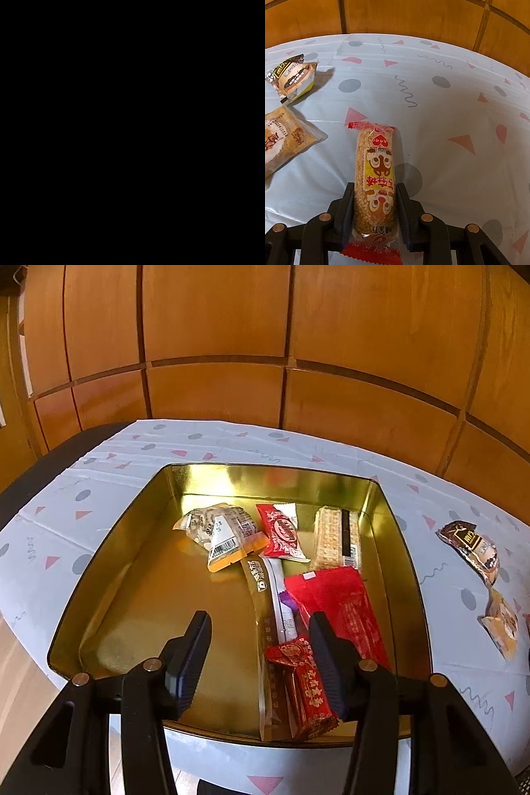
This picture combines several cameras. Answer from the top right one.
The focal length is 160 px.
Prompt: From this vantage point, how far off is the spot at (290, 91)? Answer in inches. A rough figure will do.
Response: roughly 6 inches

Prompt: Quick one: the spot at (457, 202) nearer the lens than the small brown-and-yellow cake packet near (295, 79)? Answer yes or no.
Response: yes

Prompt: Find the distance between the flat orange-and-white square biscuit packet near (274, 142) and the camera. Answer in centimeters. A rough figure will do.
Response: roughly 11 centimeters

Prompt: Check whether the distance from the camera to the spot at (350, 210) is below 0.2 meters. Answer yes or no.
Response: yes

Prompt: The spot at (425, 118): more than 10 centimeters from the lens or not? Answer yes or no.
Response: yes

